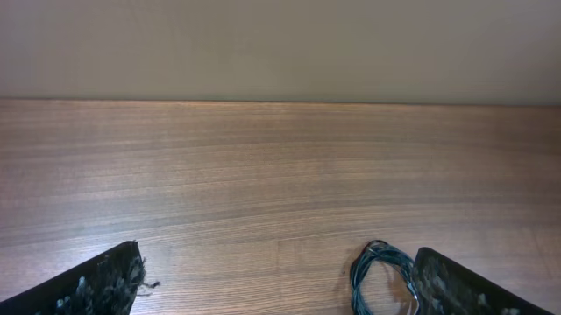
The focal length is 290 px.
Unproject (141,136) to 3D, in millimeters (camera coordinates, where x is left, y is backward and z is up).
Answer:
(252, -512, 40)

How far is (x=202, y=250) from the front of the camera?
43.5cm

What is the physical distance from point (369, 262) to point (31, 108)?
64.7 cm

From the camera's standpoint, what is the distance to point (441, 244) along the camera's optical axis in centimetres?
49.1

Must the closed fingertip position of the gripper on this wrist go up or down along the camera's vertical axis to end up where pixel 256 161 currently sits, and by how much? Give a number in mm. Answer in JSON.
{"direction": "up", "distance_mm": 28}

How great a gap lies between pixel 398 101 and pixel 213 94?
409mm

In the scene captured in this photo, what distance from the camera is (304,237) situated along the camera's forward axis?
18.33 inches

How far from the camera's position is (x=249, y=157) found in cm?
52.1

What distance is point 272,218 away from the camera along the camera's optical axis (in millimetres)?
473

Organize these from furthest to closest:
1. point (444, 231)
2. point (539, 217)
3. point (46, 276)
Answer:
point (539, 217) → point (444, 231) → point (46, 276)

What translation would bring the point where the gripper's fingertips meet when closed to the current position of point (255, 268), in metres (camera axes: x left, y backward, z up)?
(0.038, -0.338, -0.135)

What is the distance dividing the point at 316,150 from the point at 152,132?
1.011ft

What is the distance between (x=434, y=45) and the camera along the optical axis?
51.2cm

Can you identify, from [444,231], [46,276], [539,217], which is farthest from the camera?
[539,217]

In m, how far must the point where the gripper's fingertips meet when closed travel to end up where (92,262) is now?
0.054

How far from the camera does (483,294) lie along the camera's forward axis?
0.064m

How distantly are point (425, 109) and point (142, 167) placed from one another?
597mm

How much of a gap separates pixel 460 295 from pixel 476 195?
1.917ft

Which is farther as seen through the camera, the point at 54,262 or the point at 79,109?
the point at 79,109

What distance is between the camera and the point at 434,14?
0.452 m

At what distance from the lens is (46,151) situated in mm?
475

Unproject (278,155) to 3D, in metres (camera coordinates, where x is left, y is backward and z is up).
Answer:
(0.005, -0.531, 0.005)

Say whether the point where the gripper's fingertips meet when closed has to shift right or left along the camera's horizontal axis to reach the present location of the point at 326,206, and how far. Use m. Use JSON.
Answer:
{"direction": "right", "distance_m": 0.080}

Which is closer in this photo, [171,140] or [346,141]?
[171,140]

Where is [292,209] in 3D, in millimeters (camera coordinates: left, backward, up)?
(-19, -486, -88)

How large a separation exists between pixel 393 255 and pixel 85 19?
0.588 metres

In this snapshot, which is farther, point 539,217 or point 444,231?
point 539,217
